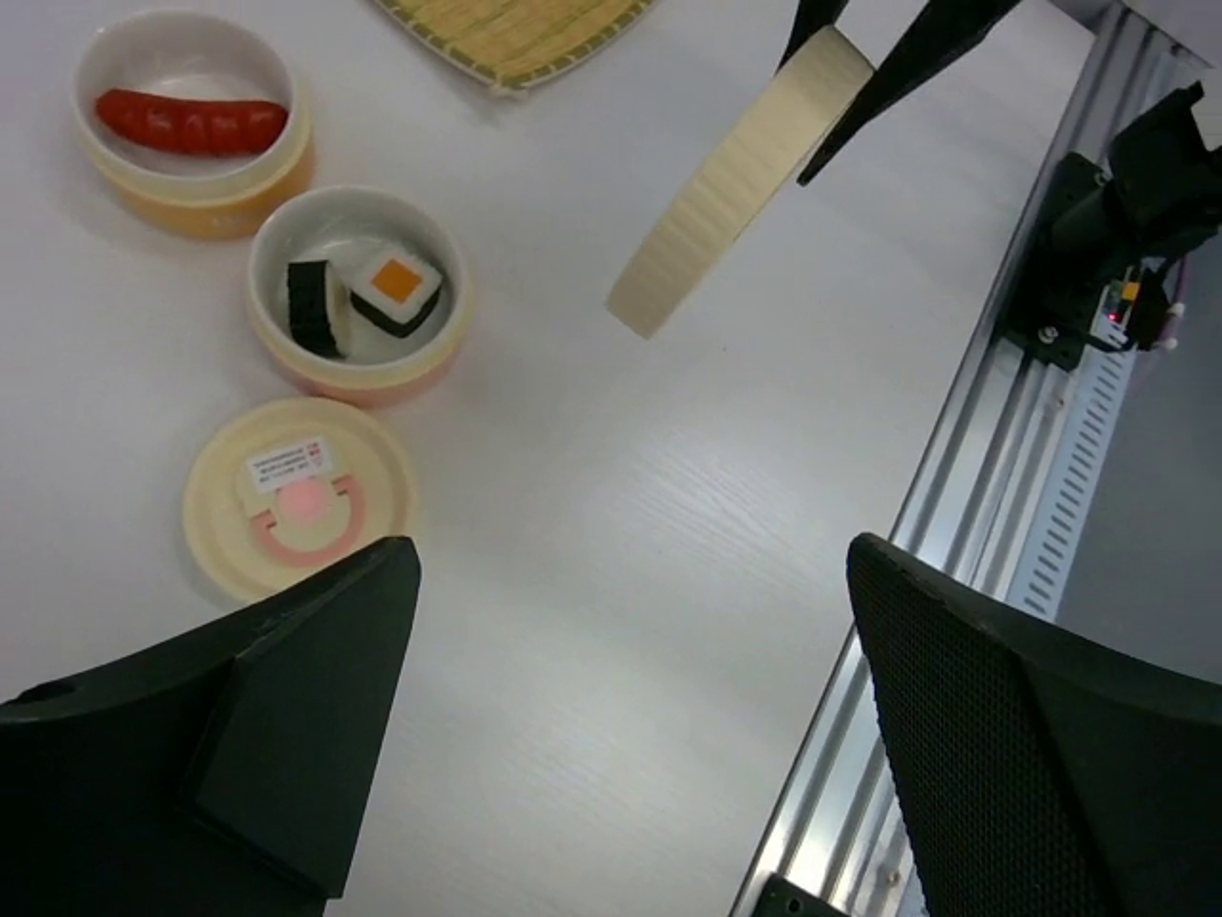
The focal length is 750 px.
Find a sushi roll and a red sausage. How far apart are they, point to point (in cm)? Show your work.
Sushi roll: pixel (319, 325), depth ≈ 37.6 cm
Red sausage: pixel (172, 125), depth ≈ 39.6 cm
Difference in the image plane ≈ 14.3 cm
Depth difference = 39.6 - 37.6 = 2.0 cm
Total distance = √(difference in the image plane² + depth difference²) = √(14.3² + 2.0²) = 14.4 cm
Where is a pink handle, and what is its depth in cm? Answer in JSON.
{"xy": [346, 486], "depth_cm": 39.5}
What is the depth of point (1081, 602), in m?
0.510
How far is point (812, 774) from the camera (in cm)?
43.4
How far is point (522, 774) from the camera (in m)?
0.394
